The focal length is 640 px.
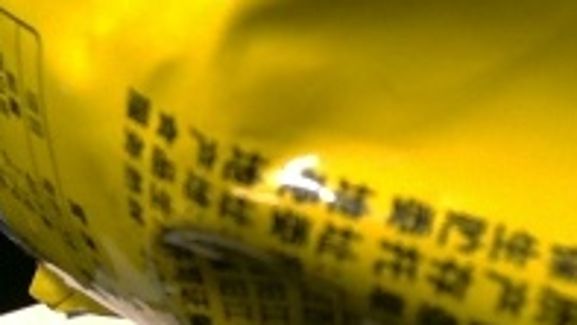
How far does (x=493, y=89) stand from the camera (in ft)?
0.178

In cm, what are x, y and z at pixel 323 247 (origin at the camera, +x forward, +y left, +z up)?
(5.4, -0.3, -0.7)

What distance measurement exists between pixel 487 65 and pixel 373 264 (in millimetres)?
19

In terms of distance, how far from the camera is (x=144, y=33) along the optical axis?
0.191ft

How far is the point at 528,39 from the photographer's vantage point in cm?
5.3

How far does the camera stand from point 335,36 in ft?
0.177

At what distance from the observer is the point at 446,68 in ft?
0.178

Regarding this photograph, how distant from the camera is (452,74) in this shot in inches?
2.13

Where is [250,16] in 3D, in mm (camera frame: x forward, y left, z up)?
(54, 3, 12)

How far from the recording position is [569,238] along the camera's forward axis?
5.1 cm

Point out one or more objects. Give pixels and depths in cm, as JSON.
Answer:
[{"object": "bag", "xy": [455, 162], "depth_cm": 5.4}]

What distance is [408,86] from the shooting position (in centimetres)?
5.5
